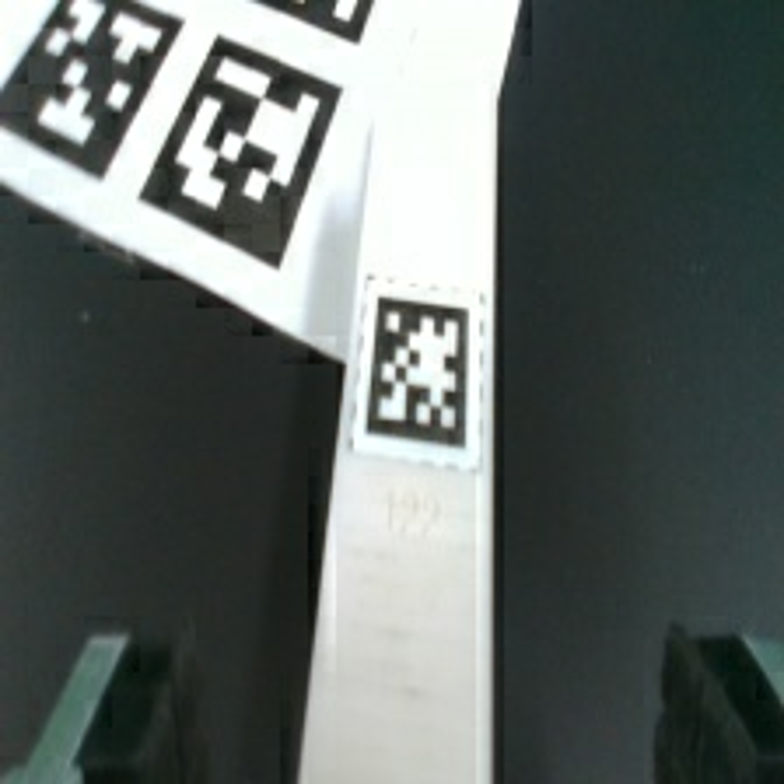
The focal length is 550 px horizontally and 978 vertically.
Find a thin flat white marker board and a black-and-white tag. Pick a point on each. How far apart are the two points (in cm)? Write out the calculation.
Thin flat white marker board: pixel (176, 106), depth ≈ 18.4 cm
Black-and-white tag: pixel (414, 439), depth ≈ 10.8 cm
Gap across the image ≈ 9.6 cm
Depth gap = 18.4 − 10.8 = 7.6 cm
Straight-line distance = √(gap across the image² + depth gap²) = √(9.6² + 7.6²) = 12.2 cm
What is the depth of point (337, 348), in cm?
15.2
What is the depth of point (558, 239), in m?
0.165
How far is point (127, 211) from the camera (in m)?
0.169
